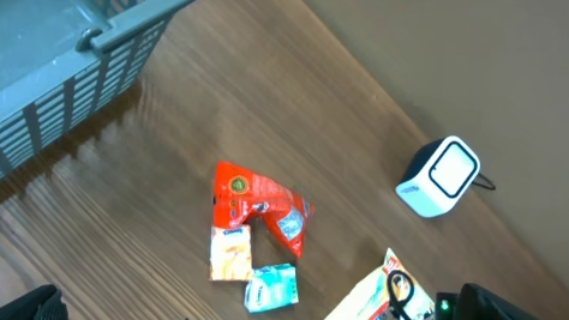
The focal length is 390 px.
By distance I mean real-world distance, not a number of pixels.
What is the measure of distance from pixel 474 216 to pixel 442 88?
26.6 centimetres

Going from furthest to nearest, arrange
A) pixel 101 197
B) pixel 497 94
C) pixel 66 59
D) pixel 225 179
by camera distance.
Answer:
pixel 497 94
pixel 225 179
pixel 101 197
pixel 66 59

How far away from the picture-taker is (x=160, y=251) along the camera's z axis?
1.630 feet

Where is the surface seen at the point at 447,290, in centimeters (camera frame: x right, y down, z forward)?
(28.7, 23.2, 69.9)

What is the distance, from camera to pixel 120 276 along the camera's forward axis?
1.534ft

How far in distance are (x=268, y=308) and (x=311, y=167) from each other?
0.234m

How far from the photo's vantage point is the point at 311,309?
57.2cm

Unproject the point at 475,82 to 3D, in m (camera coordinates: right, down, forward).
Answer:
(0.314, -0.128, 0.661)

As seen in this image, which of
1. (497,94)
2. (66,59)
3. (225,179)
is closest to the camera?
(66,59)

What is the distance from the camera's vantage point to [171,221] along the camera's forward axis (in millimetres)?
514

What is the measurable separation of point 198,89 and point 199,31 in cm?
10.0

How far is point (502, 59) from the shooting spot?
61.1 centimetres

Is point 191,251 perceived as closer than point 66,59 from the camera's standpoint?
No

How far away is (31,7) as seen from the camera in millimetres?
471

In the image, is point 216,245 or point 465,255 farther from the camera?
point 465,255

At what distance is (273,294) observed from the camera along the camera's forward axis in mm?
518

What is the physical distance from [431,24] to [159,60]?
1.408 ft

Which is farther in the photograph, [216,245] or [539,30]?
[539,30]

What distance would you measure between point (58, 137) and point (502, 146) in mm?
712

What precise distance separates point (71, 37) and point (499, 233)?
828 millimetres

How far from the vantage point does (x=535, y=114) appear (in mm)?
639

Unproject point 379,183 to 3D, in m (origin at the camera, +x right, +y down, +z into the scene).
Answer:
(0.166, 0.042, 0.694)

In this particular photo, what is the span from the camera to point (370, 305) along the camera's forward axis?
1.972 ft
